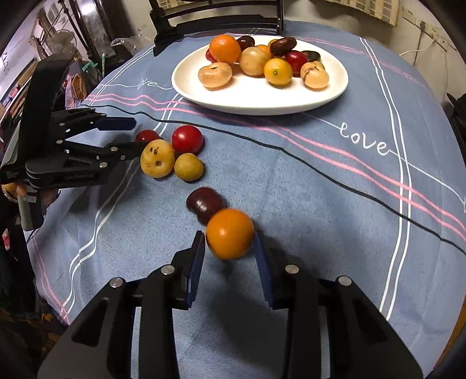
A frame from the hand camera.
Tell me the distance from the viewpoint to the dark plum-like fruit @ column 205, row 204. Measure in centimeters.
13.8
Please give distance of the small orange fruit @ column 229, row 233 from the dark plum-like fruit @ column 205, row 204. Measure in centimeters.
4.2
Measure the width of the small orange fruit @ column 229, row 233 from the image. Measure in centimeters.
3.1
